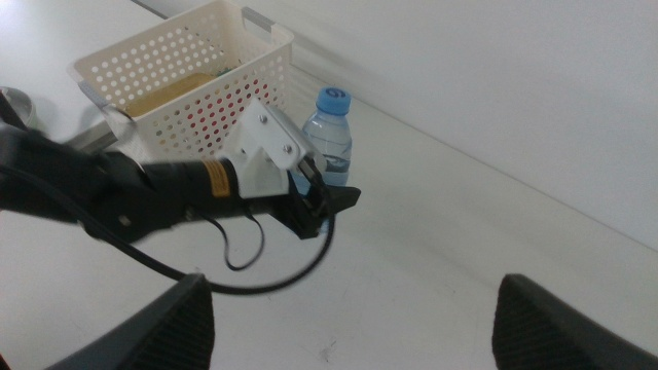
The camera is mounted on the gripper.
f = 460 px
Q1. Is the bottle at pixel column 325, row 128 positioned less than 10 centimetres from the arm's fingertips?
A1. no

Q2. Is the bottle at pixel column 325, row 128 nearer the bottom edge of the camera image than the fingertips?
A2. no

